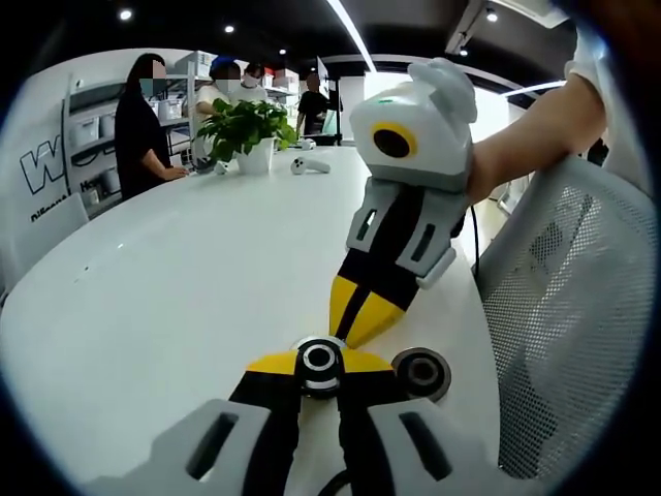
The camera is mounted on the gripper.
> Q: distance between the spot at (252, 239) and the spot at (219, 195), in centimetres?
~30.0 cm
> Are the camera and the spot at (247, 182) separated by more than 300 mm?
Yes
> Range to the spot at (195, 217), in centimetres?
~38.1 cm
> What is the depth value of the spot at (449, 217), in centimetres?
~12.1 cm
